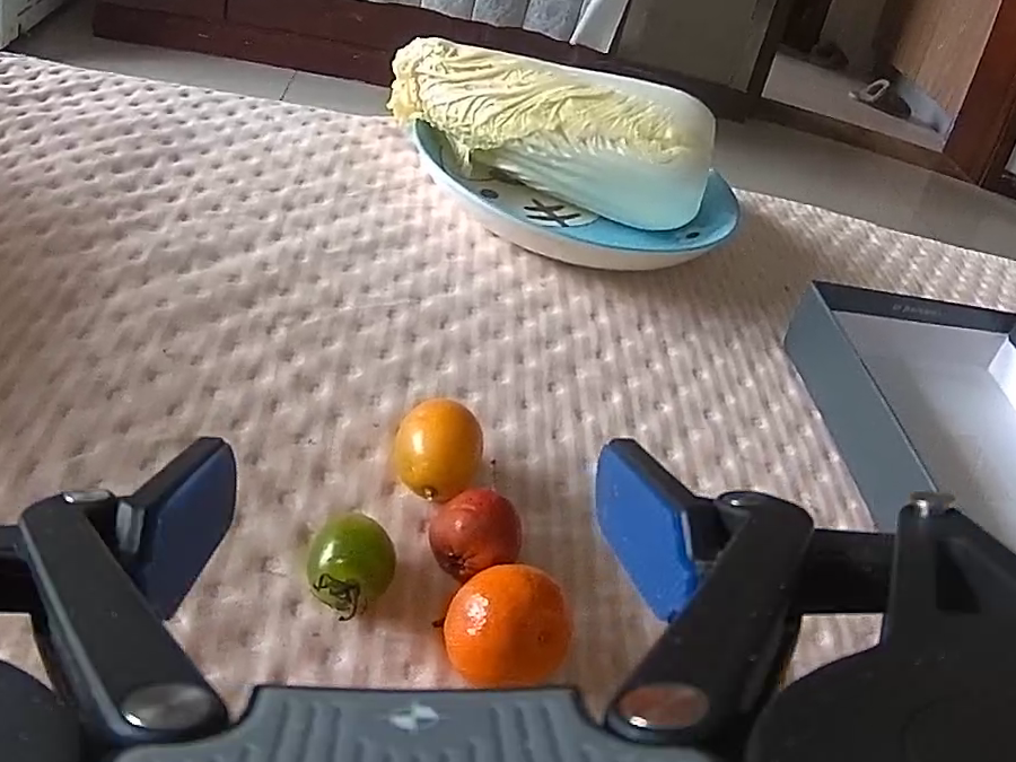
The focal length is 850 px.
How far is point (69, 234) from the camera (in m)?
0.386
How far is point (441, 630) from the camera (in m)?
0.250
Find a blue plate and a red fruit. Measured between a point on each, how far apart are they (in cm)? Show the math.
Blue plate: at (701, 239), depth: about 45.8 cm
Red fruit: at (473, 534), depth: about 25.6 cm
Gap in the image plane: about 17.3 cm
Depth gap = 45.8 - 25.6 = 20.2 cm
Distance = sqrt(gap in the image plane^2 + depth gap^2) = sqrt(17.3^2 + 20.2^2) = 26.6 cm
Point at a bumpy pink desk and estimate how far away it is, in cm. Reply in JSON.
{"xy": [26, 273], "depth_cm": 35.3}
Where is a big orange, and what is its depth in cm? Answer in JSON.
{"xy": [507, 624], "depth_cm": 22.0}
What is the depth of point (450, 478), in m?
0.283
